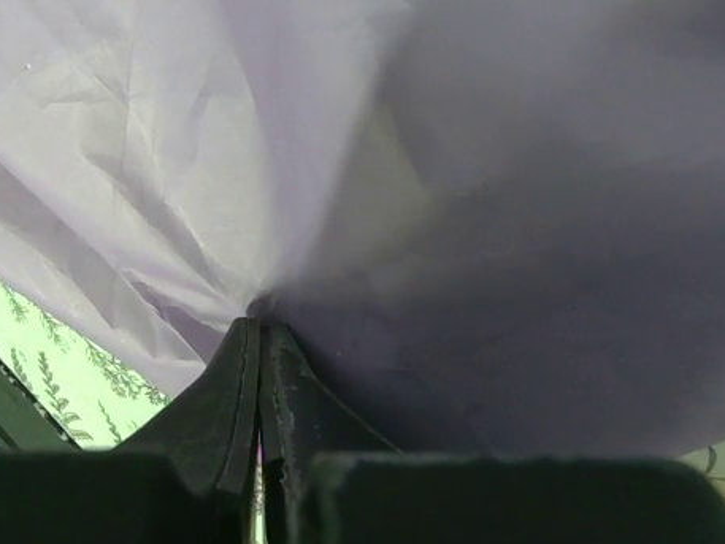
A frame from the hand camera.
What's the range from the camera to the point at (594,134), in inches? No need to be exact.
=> 4 in
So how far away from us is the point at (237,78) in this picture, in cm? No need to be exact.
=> 12 cm
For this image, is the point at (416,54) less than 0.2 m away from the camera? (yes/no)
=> yes
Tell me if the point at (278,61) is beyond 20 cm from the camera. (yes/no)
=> no
